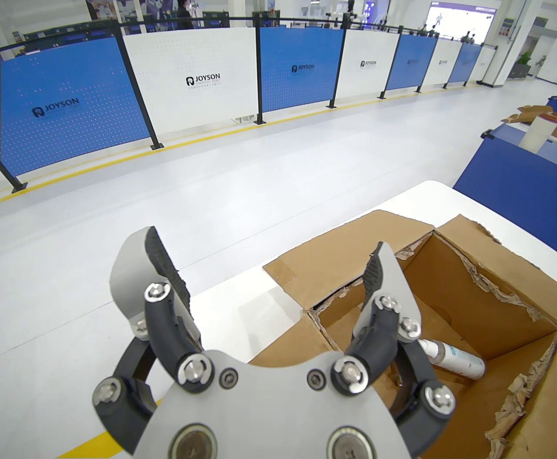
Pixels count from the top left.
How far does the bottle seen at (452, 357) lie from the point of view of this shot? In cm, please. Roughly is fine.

32

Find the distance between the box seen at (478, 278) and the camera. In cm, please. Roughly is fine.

33

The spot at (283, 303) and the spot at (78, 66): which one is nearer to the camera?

spot at (283, 303)

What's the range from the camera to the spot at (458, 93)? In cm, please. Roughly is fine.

466

